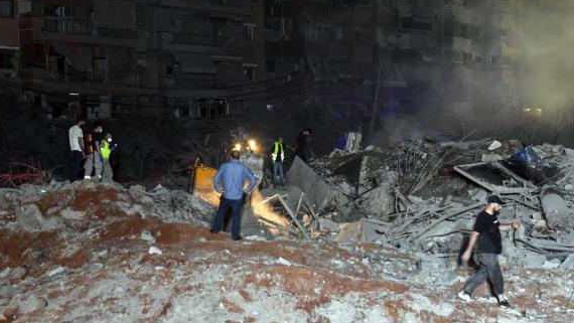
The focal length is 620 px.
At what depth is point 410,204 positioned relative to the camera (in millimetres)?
15758

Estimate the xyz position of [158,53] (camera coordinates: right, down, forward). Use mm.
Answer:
(-7556, -6342, 36490)

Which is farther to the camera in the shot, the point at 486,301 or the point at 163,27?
the point at 163,27

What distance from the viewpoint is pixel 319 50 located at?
45040 millimetres

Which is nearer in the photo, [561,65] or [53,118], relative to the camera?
[53,118]

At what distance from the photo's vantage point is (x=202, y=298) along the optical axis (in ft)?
27.9

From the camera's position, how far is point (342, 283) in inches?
364

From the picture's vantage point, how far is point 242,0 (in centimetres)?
4011

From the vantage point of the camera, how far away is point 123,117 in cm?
3264

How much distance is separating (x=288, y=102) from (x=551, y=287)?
33003mm

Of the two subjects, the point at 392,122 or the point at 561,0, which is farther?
the point at 561,0

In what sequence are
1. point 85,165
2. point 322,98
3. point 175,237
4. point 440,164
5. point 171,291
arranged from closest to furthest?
1. point 171,291
2. point 175,237
3. point 85,165
4. point 440,164
5. point 322,98

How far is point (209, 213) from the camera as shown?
14859mm

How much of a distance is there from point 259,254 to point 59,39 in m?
26.3

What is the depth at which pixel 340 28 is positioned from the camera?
47127 mm

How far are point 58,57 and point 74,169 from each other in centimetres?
2012

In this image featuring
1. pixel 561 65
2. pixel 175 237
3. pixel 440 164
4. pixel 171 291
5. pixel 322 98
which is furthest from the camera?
pixel 561 65

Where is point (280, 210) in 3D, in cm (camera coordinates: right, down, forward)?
(-18, 134, 1689)

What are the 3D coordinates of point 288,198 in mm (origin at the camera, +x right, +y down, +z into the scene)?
(42, 1032, 17245)

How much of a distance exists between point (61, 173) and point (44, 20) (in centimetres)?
911

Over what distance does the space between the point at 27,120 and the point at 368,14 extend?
97.4ft

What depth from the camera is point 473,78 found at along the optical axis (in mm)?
57297

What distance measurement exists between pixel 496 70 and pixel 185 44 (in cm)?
3397
